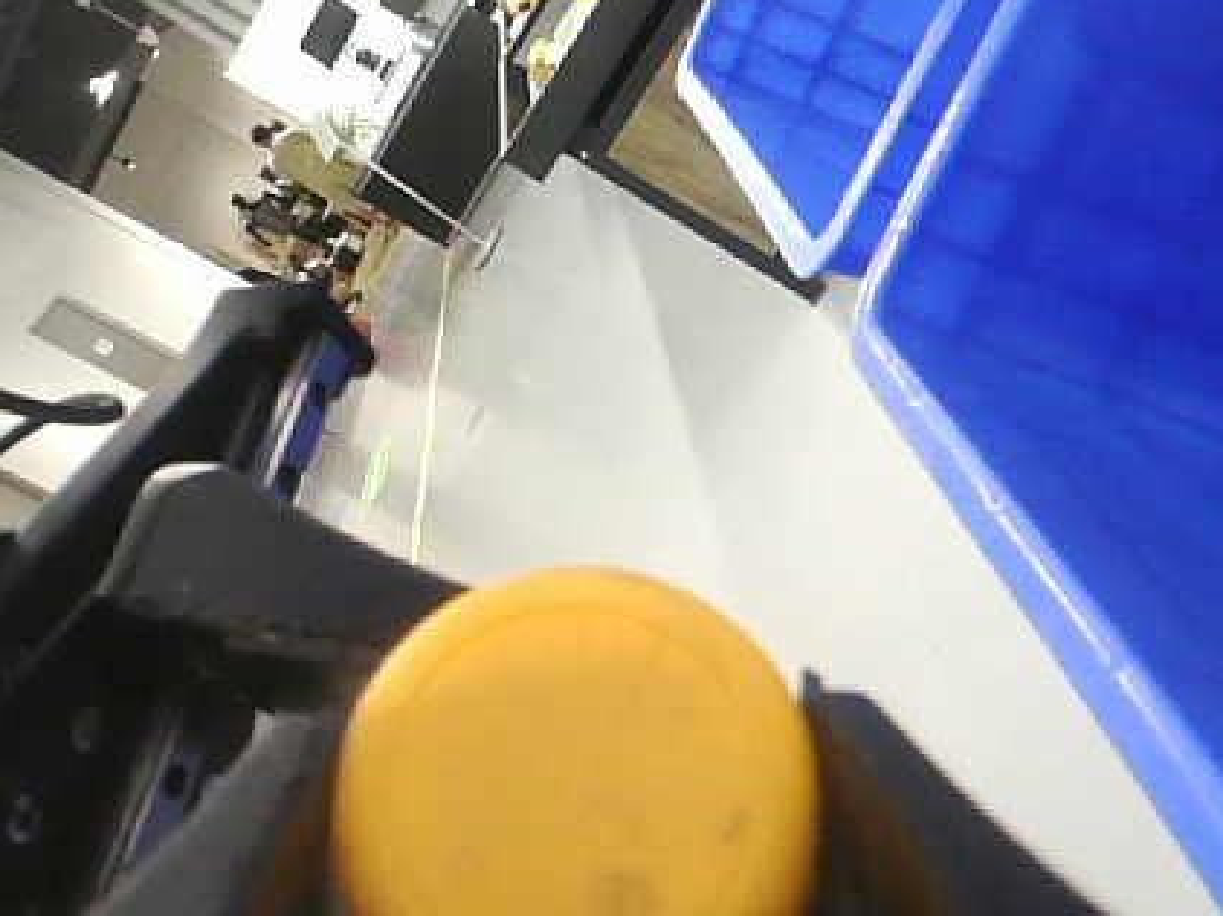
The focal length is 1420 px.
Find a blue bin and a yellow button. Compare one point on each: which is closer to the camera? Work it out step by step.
Blue bin: at (1169, 334), depth ≈ 45.7 cm
Yellow button: at (575, 787), depth ≈ 10.2 cm
Compare the depths: 10.2 < 45.7
Answer: yellow button
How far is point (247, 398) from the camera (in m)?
0.183
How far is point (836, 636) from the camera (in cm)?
205.5
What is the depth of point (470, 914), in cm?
9.9
